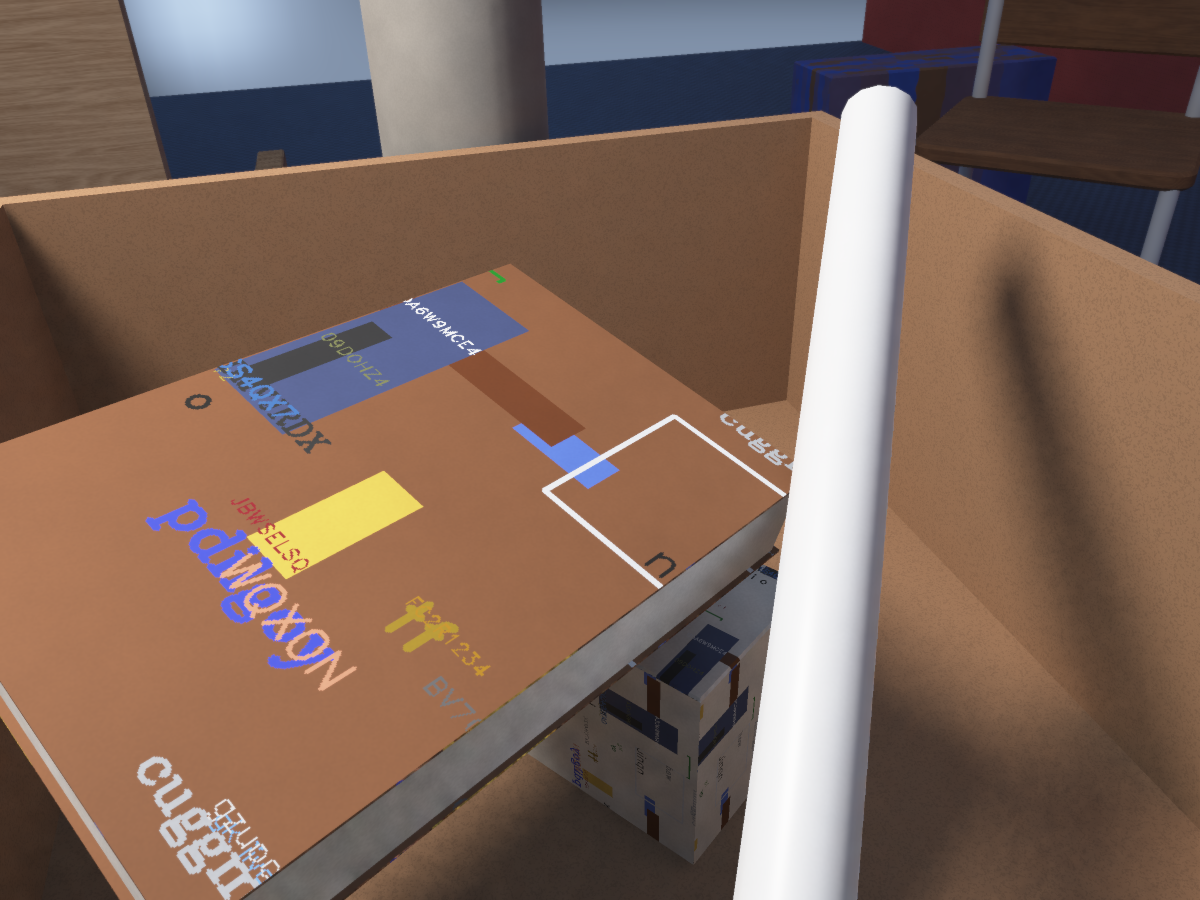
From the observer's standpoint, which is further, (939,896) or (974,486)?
(974,486)

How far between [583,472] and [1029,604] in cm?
23.8

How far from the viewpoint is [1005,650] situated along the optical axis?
0.40 m

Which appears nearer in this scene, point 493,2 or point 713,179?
point 493,2

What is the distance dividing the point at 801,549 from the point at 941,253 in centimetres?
22.8

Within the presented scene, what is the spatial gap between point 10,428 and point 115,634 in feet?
0.74

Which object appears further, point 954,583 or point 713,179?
point 713,179

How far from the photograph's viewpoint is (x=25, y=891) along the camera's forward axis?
0.30 meters

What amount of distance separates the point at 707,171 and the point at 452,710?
367mm

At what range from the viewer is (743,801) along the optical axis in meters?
0.34

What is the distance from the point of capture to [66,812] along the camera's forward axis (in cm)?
19.0

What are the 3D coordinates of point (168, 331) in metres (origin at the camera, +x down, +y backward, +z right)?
(-0.056, -0.450, -0.204)

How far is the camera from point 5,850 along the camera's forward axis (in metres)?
0.29

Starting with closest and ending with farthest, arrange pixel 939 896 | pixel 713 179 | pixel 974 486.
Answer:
pixel 939 896 → pixel 974 486 → pixel 713 179

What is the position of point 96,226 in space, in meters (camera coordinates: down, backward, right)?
(-0.098, -0.417, -0.221)

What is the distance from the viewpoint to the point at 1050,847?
0.32m

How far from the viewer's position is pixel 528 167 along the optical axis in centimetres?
46.0

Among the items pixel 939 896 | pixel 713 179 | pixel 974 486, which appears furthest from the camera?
pixel 713 179

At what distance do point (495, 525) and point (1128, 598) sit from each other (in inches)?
9.51

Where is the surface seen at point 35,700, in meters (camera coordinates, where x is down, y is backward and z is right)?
(0.046, -0.174, -0.103)

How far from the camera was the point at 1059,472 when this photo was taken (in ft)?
1.18

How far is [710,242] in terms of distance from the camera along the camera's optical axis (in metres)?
0.51

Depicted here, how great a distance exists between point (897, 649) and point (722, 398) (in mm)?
207
